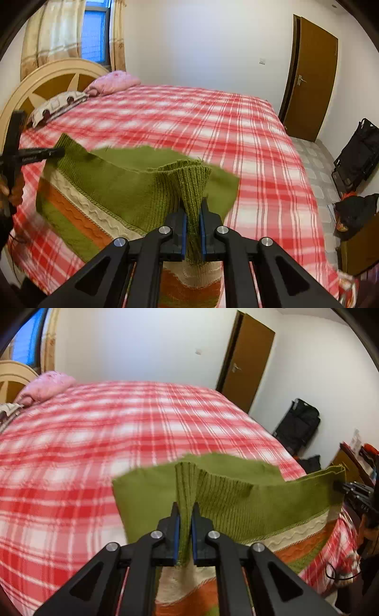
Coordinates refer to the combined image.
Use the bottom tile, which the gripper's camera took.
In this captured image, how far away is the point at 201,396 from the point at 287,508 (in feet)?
3.102

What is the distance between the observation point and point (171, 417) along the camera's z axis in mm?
555

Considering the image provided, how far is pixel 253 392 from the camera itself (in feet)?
7.439

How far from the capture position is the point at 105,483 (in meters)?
0.270

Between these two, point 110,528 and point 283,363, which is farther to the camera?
point 283,363

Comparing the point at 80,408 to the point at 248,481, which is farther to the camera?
the point at 80,408

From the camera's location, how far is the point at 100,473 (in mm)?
288

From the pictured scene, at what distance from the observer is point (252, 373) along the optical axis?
1960mm

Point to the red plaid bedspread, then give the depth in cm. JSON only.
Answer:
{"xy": [83, 462], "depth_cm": 29.9}

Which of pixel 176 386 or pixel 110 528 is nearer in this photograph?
pixel 110 528

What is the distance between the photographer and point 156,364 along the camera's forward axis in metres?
1.646

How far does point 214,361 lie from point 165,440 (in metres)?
2.207

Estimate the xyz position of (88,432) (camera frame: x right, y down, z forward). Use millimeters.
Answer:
(-318, -124, 391)

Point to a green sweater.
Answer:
(260, 505)

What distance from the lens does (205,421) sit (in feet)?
1.922

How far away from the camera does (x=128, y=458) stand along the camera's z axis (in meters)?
0.335

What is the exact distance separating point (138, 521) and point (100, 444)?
0.265 meters

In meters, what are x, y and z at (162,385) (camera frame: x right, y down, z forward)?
(-0.182, -0.686, 1.036)

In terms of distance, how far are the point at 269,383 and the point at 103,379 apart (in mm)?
2798
